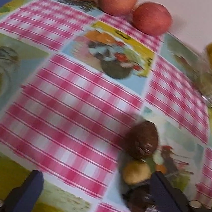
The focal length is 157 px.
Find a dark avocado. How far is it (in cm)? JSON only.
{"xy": [145, 209], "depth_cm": 11.7}
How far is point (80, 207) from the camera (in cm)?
12.9
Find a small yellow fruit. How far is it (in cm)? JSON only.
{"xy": [136, 172], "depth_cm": 13.5}
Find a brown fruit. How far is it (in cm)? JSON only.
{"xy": [142, 140], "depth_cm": 13.8}
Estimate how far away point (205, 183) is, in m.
0.174
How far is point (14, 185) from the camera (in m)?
0.118
